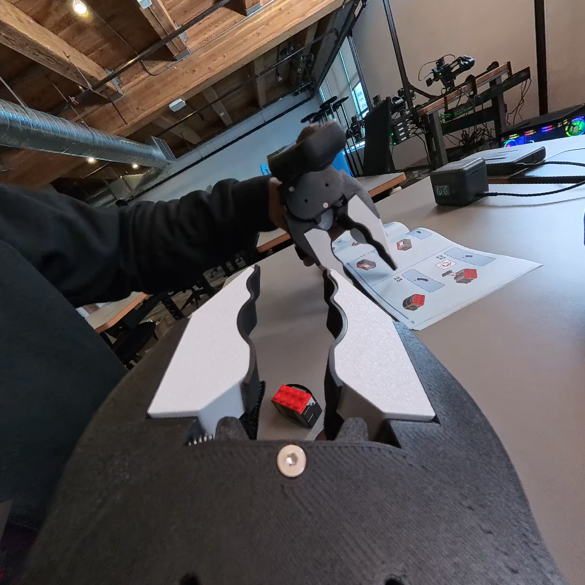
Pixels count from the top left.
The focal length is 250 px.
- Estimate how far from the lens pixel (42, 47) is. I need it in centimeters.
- 252.8 centimeters
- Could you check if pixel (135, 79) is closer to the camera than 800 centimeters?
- yes
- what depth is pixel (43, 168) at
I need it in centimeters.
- 393.4 centimeters
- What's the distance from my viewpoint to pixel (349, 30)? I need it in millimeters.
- 2619 millimeters
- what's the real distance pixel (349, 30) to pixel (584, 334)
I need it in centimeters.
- 377.0 centimeters
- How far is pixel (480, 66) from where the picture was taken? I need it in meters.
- 2.622 meters
